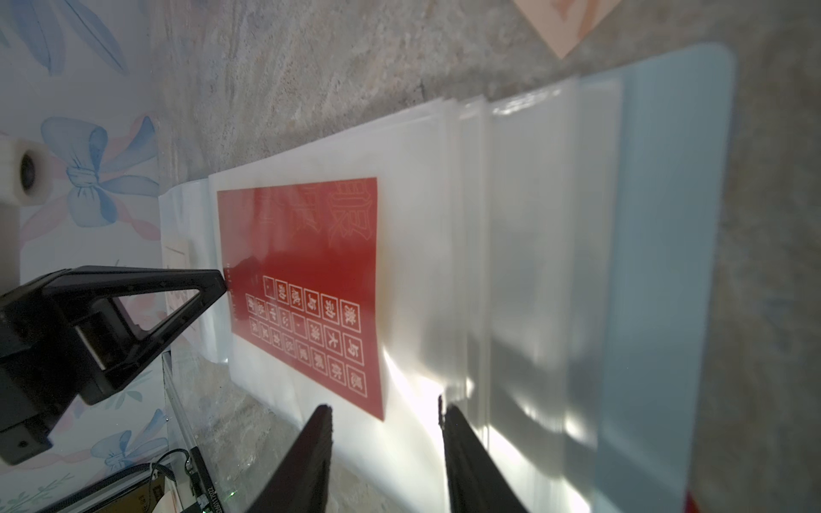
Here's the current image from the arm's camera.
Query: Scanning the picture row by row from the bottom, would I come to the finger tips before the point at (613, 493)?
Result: no
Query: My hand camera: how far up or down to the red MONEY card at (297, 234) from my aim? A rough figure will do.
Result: 30 mm up
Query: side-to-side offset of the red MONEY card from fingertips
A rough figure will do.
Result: 51 mm to the left
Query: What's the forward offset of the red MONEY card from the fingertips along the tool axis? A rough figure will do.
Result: 78 mm
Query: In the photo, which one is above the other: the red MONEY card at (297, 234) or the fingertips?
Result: the red MONEY card at (297, 234)
